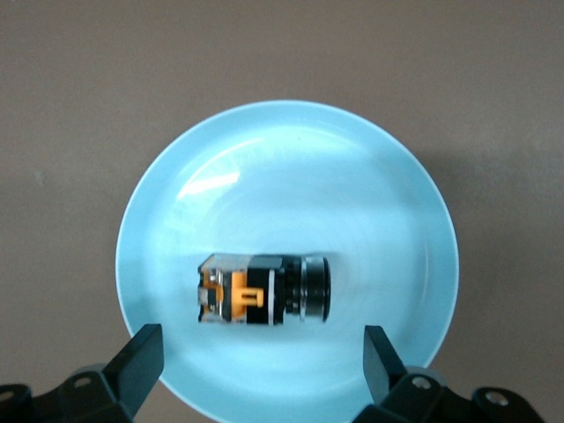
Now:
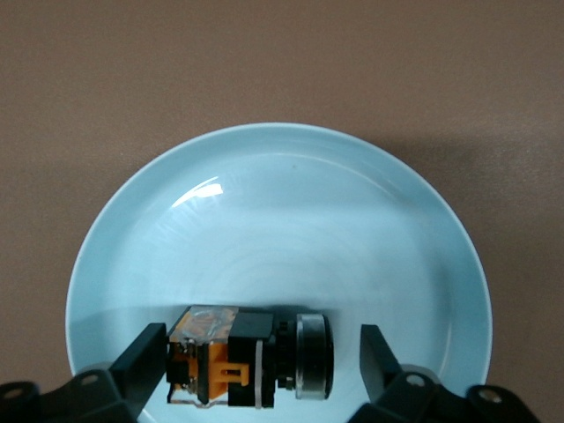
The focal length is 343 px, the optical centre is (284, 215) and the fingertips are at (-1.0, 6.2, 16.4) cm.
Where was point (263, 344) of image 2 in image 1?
[275, 274]
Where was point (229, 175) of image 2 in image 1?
[247, 146]
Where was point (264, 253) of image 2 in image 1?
[275, 210]
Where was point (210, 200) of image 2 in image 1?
[230, 167]
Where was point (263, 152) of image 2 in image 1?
[275, 127]
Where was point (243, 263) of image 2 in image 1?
[258, 218]
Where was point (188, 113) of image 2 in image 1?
[213, 95]
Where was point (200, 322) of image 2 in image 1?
[223, 261]
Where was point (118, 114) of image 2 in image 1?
[156, 96]
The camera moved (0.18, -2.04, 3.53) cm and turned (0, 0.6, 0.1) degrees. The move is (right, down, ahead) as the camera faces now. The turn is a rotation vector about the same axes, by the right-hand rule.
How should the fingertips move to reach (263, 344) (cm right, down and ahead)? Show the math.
Same point in image 1: (275, 274)
Lens distortion: small
Corrected for the turn = (275, 274) rotated by (0, -0.6, -0.1) degrees = (272, 274)
Disparity in y = 274 - 344 = -70 px
Pixels from centre = 274 - 215 = 59 px
Depth = (focal length · move down - pixels from centre · move ahead) / disparity = (343 · (-2.04) - 59 · 3.53) / (-70) = (-699.72 - 208.27) / (-70) = -907.99 / (-70) = 13.0 cm
Right of the camera = (x - centre x) · depth / focal length = (263 - 284) · 13.0 / 343 = -0.8 cm
Down from the camera = (y - centre y) · depth / focal length = (344 - 215) · 13.0 / 343 = 4.9 cm
From the fingertips = (right, down, depth) - fingertips = (-0.8, 4.9, 13.0) - (-1.0, 6.2, 16.4) = (0.2, -1.3, -3.4) cm
Would closing now pinch that exact spot? maybe
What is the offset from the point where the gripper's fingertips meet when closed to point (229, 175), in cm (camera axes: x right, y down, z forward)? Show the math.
Same point in image 1: (247, 146)
Lens distortion: small
Corrected for the turn = (247, 146) rotated by (0, -0.6, -0.1) degrees = (243, 146)
Disparity in y = 146 - 175 = -29 px
Pixels from centre = 146 - 215 = -69 px
Depth = (focal length · move down - pixels from centre · move ahead) / disparity = (343 · (-2.04) - (-69) · 3.53) / (-29) = (-699.72 - (-243.57)) / (-29) = -456.15 / (-29) = 15.7 cm
Right of the camera = (x - centre x) · depth / focal length = (229 - 284) · 15.7 / 343 = -2.5 cm
Down from the camera = (y - centre y) · depth / focal length = (175 - 215) · 15.7 / 343 = -1.8 cm
From the fingertips = (right, down, depth) - fingertips = (-2.5, -1.8, 15.7) - (-1.0, 6.2, 16.4) = (-1.5, -8.0, -0.7) cm
Would closing now pinch that exact spot? no
